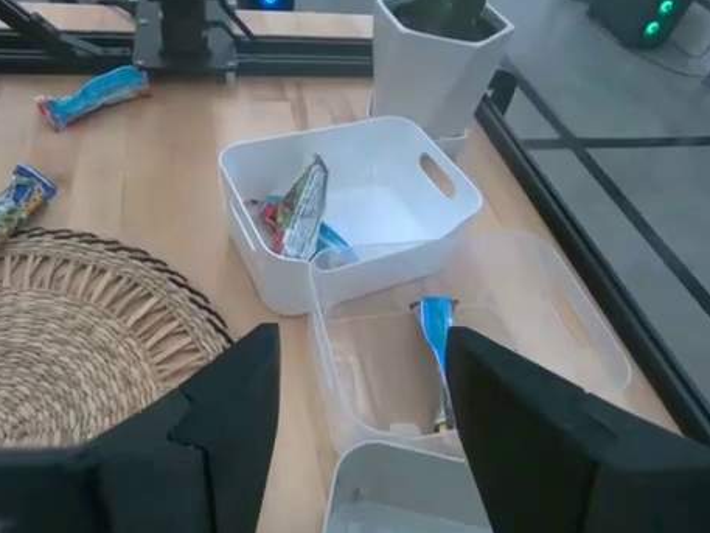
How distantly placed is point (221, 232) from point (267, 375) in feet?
1.293

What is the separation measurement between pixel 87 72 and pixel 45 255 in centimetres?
30.5

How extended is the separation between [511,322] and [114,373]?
33.5cm

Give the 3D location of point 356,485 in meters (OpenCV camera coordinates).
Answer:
(0.000, 0.137, 0.313)

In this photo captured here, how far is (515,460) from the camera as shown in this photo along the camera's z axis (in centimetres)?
7.8

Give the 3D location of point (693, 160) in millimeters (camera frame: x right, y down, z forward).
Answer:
(1592, -499, 2478)

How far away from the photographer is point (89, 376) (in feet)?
1.129

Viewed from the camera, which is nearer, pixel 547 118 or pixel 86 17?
pixel 86 17

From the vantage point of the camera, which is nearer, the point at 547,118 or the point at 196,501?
the point at 196,501

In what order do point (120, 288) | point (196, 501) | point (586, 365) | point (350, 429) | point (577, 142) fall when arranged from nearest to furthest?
point (196, 501), point (350, 429), point (120, 288), point (586, 365), point (577, 142)

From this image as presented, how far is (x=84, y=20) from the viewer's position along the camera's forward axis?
666mm

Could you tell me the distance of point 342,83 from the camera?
67.8 centimetres

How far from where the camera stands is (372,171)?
517mm

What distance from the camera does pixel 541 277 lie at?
0.506 metres

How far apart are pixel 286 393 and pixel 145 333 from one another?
4.70 inches

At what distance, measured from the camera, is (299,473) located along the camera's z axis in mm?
336

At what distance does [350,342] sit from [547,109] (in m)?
2.523

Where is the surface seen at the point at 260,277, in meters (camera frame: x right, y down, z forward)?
(-0.077, 0.009, 0.398)

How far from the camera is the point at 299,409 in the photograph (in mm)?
366

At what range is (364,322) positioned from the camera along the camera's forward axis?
42.8cm

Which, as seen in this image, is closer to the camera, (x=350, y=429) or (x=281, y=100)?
(x=350, y=429)

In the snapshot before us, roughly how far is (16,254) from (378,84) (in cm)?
40.3

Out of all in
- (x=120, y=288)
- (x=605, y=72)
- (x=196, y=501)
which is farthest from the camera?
(x=605, y=72)
